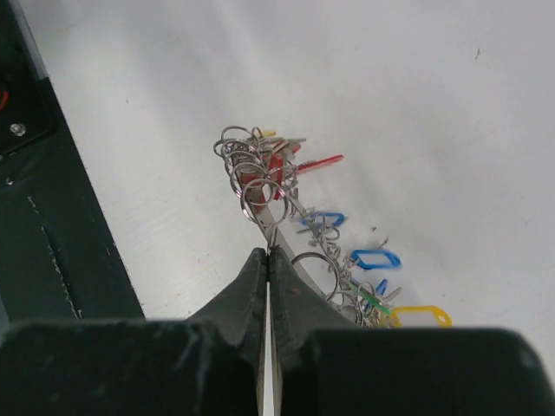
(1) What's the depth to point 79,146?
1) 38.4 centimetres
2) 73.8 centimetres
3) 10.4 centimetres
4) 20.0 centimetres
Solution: 1) 38.4 centimetres
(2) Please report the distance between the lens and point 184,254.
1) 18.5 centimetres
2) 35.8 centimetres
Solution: 2) 35.8 centimetres
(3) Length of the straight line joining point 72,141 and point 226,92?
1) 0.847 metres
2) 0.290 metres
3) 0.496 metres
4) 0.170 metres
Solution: 4) 0.170 metres
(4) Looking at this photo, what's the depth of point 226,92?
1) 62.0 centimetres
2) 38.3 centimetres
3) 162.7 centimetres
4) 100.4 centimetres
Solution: 2) 38.3 centimetres
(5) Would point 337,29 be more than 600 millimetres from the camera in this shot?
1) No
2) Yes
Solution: 1) No
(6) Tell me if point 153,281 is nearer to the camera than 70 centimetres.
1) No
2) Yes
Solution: 2) Yes
